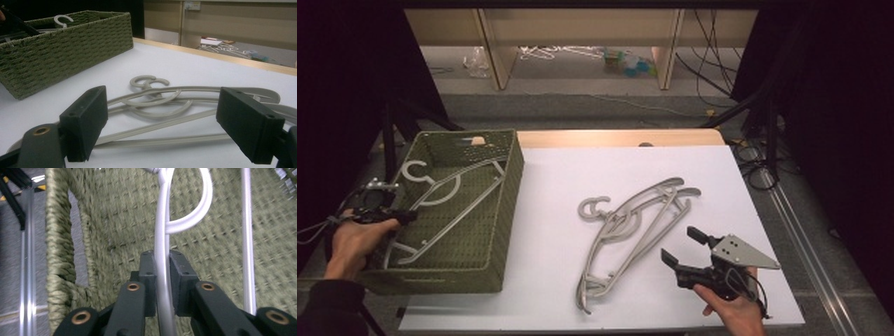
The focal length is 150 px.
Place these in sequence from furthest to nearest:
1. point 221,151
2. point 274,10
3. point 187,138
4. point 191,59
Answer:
point 274,10, point 191,59, point 187,138, point 221,151

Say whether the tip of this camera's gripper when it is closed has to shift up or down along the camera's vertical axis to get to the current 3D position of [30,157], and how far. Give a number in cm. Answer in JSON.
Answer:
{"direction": "down", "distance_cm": 1.6}

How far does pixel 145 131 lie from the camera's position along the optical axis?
0.799ft

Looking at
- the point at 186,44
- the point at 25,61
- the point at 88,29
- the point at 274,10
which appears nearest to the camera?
the point at 25,61

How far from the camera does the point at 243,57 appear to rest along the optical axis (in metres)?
1.84

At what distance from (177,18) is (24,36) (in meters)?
1.59

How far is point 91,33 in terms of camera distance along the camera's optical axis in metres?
0.42

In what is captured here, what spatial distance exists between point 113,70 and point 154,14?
1.74m

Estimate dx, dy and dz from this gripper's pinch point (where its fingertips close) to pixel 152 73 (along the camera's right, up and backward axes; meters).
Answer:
(0.002, 0.033, -0.285)

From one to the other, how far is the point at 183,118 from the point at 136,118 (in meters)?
0.08

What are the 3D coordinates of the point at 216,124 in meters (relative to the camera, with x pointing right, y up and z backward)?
(0.113, -0.067, -0.249)

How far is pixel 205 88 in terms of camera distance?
31.5cm

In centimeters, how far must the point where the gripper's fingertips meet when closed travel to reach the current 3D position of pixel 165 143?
14.0

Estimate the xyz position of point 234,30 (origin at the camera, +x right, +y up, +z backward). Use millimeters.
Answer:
(843, 517, -1483)

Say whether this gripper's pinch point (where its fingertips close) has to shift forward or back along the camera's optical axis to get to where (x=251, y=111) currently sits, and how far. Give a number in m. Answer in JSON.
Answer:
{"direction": "back", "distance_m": 0.039}

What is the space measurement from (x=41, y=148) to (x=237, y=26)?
5.748ft

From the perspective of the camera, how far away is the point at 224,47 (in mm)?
2147

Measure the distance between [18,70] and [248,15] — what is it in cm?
167.4

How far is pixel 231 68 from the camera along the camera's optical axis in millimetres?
399

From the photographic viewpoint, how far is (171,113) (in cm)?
27.0

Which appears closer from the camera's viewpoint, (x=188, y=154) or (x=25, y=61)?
(x=188, y=154)

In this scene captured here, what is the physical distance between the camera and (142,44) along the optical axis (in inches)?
22.92

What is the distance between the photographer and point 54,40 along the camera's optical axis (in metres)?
0.35

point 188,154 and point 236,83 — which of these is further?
point 236,83

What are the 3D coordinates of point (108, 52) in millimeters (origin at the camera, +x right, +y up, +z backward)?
(-126, 100, -480)

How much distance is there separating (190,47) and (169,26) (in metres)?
0.41
